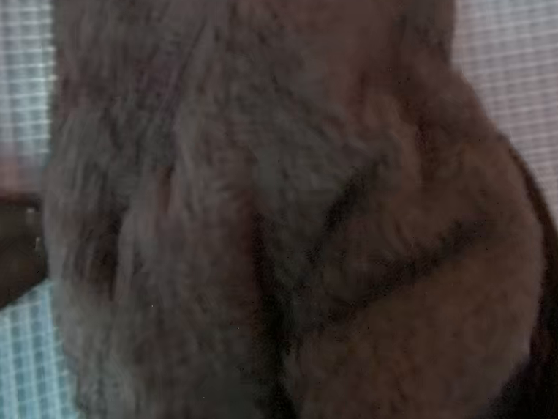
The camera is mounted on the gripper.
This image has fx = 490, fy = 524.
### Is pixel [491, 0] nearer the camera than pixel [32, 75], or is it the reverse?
Pretty sure it's pixel [491, 0].

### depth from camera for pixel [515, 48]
90 mm, roughly.

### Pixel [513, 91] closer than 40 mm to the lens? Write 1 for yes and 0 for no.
0

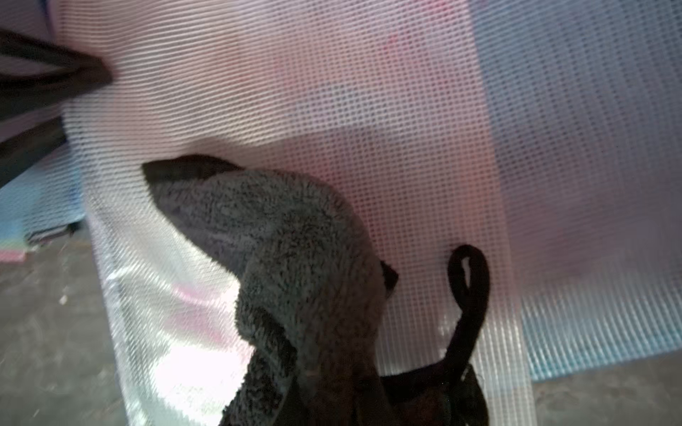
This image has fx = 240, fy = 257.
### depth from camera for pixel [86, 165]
149 mm, roughly.

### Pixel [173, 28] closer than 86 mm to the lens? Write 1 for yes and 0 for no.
0

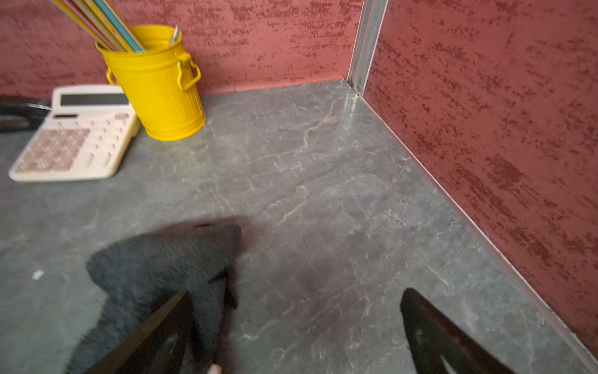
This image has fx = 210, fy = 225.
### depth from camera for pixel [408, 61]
349 mm, roughly.

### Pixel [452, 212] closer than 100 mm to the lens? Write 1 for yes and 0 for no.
0

